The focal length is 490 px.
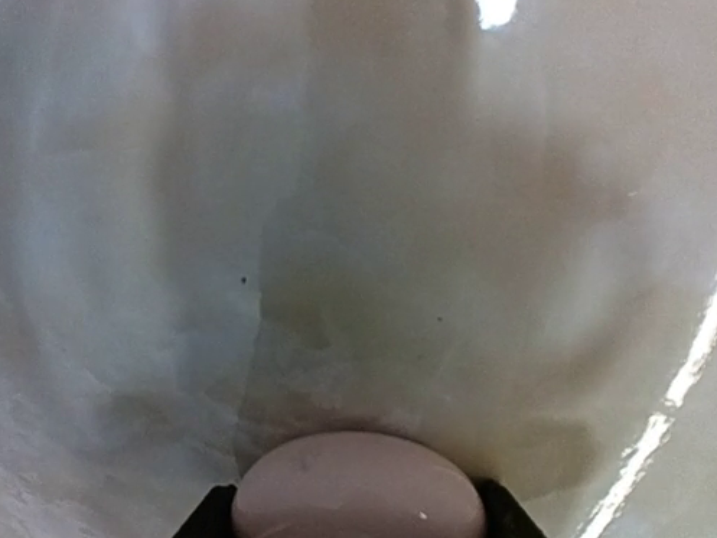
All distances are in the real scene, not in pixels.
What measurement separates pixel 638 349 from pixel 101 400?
106 millimetres

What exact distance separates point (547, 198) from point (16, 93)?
0.087 m

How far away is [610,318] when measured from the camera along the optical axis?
0.236 feet

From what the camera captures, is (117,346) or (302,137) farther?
(117,346)

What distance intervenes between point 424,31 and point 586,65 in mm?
22

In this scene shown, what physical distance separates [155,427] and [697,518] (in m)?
0.132

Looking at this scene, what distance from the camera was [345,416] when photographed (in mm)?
86

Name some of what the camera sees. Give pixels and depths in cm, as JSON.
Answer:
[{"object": "pale oval closed case", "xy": [358, 518], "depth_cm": 7.2}]

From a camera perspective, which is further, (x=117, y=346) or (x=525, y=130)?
(x=117, y=346)

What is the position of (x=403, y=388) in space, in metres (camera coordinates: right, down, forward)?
(0.008, 0.020, 0.082)

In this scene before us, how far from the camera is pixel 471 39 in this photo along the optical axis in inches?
2.26

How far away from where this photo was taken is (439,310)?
75mm

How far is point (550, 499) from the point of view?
3.61 inches

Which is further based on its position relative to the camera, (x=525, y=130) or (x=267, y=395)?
(x=267, y=395)

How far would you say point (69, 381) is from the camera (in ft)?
0.305

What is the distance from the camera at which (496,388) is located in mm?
80

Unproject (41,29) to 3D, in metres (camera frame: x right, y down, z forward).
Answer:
(-0.051, -0.038, 0.061)

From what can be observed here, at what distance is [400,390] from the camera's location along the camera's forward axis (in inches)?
3.23
